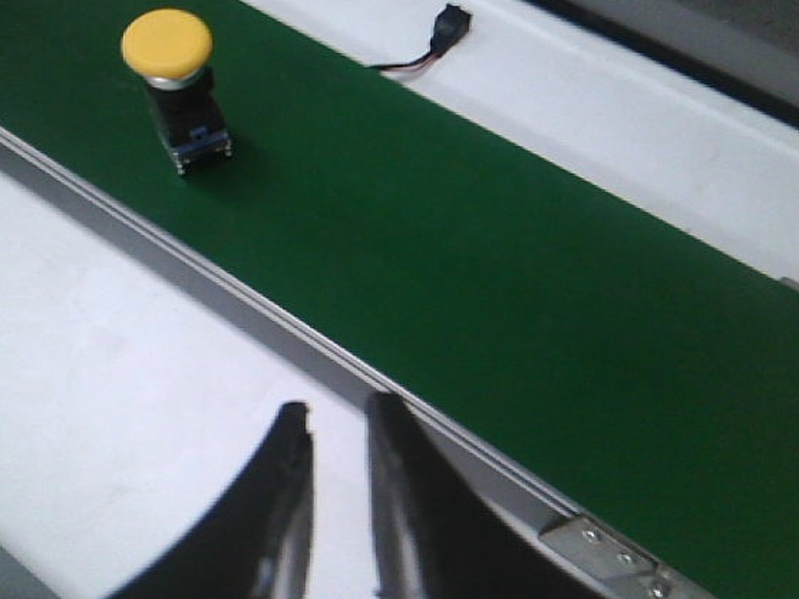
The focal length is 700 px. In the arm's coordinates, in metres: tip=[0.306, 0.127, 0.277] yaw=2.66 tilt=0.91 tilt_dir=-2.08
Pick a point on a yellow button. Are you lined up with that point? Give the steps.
Yellow button: at (167, 43)
Spot straight below the gripper: (345, 593)
Error right in the picture ~ -0.066 m
Error up in the picture ~ 0.185 m
Picture right, in the arm's axes = (cos(yaw), sin(yaw)) = (cos(2.66), sin(2.66)) = (-0.886, 0.463)
Picture up, in the arm's axes = (-sin(yaw), cos(yaw)) = (-0.463, -0.886)
Move = error right * picture right + error up * picture up = -0.066 * (-0.886, 0.463) + 0.185 * (-0.463, -0.886) = (-0.027, -0.194) m
Goal = tip + move = (0.306, 0.127) + (-0.027, -0.194) = (0.279, -0.067) m
Length of the move = sqrt((-0.027)**2 + (-0.194)**2) = 0.196 m
Lined up (within 0.02 m)? 0.196 >= 0.02, so no
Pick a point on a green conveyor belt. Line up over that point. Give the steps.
Green conveyor belt: at (620, 356)
Spot straight below the gripper: (345, 593)
Error right in the picture ~ 0.125 m
Error up in the picture ~ 0.093 m
Picture right, in the arm's axes = (cos(yaw), sin(yaw)) = (cos(2.66), sin(2.66)) = (-0.886, 0.463)
Picture up, in the arm's axes = (-sin(yaw), cos(yaw)) = (-0.463, -0.886)
Move = error right * picture right + error up * picture up = 0.125 * (-0.886, 0.463) + 0.093 * (-0.463, -0.886) = (-0.154, -0.025) m
Goal = tip + move = (0.306, 0.127) + (-0.154, -0.025) = (0.152, 0.102) m
Length of the move = sqrt((-0.154)**2 + (-0.025)**2) = 0.156 m
Lined up to begin with (within 0.02 m)? 0.156 >= 0.02, so no
